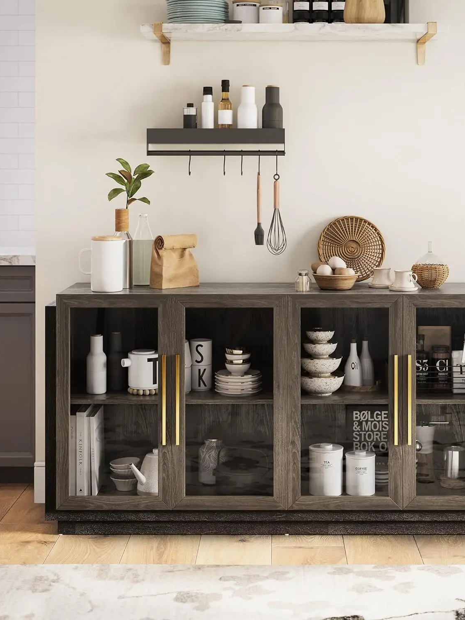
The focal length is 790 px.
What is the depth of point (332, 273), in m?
3.096
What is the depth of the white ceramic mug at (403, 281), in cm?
307.8
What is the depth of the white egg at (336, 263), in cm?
313.9
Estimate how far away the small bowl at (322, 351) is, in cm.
309.0
